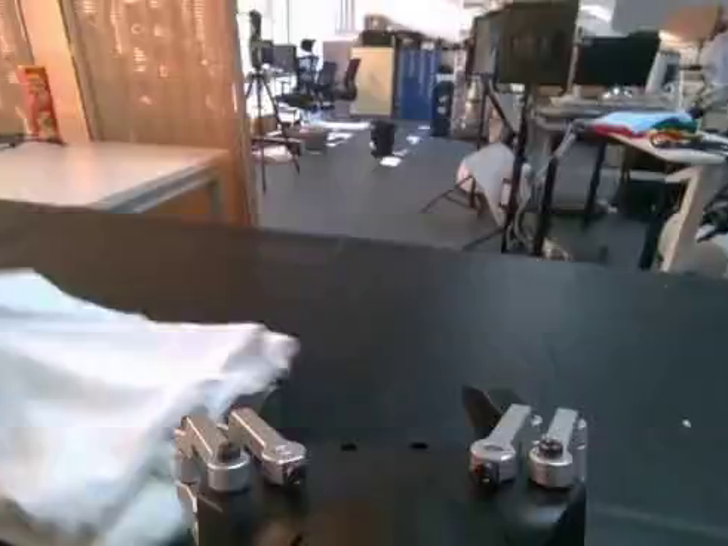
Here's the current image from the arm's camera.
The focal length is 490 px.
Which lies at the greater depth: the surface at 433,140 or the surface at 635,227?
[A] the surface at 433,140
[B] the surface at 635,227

A

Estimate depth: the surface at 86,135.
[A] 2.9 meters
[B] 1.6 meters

B

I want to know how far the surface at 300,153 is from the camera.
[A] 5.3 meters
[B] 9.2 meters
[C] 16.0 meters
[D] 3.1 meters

A

